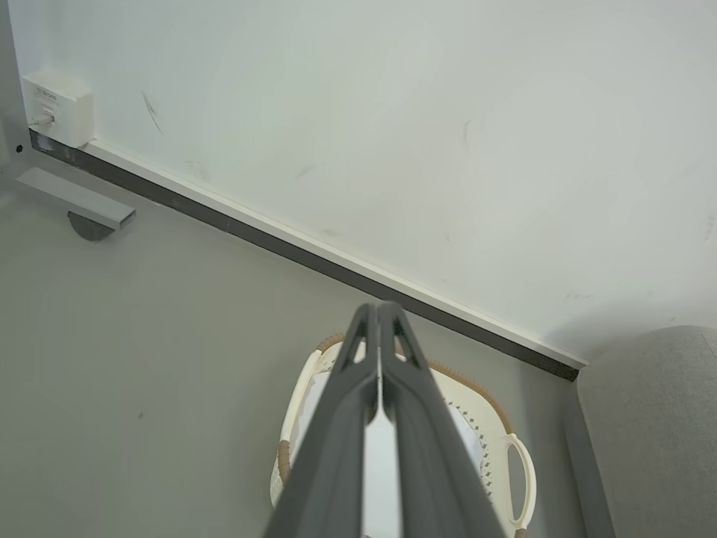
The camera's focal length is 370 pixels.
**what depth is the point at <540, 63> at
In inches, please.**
19.1 inches.

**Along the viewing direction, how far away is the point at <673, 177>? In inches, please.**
21.1 inches.

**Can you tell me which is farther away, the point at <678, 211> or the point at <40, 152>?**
The point at <40, 152>.

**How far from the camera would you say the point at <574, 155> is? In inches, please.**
21.5 inches.

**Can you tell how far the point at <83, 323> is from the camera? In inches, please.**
20.5 inches.

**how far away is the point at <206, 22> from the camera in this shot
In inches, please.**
20.8 inches.

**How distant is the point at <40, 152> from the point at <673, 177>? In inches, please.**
43.2 inches.

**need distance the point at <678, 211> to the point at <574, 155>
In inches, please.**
8.2 inches.

